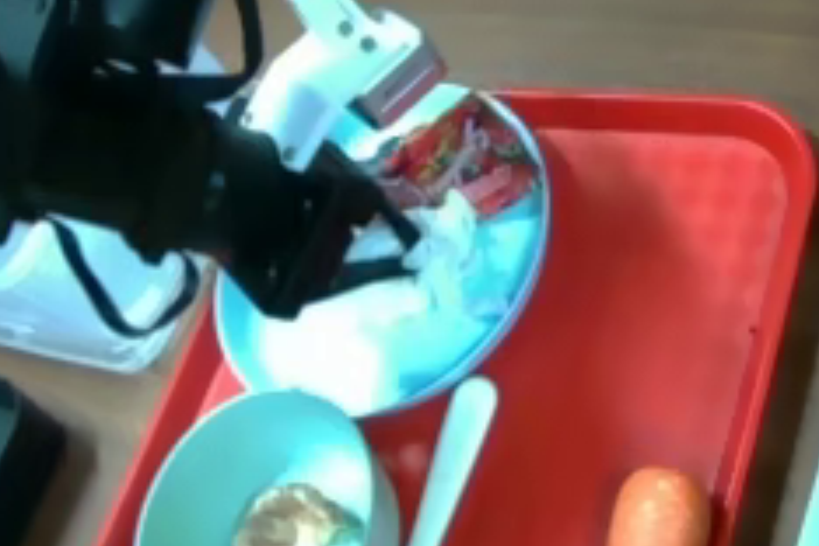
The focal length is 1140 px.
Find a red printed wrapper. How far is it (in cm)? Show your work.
Location: (460, 152)
Endpoints: (403, 204), (515, 133)
Span in pixels = √((515 − 403)² + (204 − 133)²) = 133 px
Actual span ≈ 6.0 cm
Distance = focal length × actual span / span in pixels = 1140 × 6.0 / 133 = 51.4 cm
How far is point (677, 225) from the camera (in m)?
0.51
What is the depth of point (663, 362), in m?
0.47
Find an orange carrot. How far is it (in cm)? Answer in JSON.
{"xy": [663, 516], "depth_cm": 40.9}
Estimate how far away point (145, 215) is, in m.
0.42
